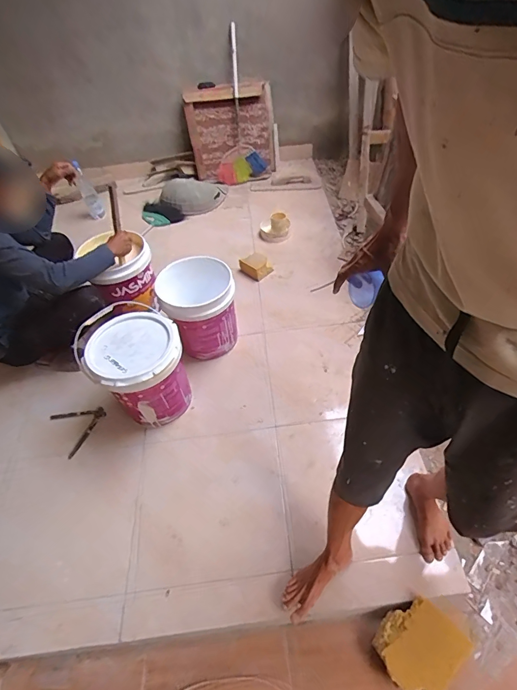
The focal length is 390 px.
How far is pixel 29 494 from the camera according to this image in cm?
136.5

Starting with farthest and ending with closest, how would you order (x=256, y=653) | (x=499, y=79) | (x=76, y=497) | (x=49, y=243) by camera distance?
1. (x=49, y=243)
2. (x=76, y=497)
3. (x=256, y=653)
4. (x=499, y=79)

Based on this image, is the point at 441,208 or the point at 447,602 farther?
the point at 447,602

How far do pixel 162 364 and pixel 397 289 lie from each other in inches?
36.29

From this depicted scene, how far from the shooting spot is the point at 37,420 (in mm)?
1602

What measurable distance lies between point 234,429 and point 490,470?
3.350 ft

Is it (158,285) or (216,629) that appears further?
(158,285)

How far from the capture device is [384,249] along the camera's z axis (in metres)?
0.716

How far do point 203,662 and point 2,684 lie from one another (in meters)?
0.538

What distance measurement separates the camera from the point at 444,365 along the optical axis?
0.513 metres

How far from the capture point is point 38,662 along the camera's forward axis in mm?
1056

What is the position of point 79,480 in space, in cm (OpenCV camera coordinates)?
(-63.6, 48.8, 141.1)

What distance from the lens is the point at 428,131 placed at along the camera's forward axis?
290 mm

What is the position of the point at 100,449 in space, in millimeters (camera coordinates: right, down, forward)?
(-590, 397, 1489)

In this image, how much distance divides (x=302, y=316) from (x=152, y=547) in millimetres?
1154

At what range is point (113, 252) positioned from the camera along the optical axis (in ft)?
5.320

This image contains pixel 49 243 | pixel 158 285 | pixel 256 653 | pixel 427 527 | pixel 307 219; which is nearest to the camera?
pixel 256 653

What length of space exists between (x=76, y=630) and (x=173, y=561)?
30.4 cm

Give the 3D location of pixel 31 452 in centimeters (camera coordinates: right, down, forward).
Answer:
(-84.4, 40.5, 149.2)

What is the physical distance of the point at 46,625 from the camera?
1.102 m

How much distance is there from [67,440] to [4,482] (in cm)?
23.2

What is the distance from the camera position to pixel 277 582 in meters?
1.123

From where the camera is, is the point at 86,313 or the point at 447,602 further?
the point at 86,313
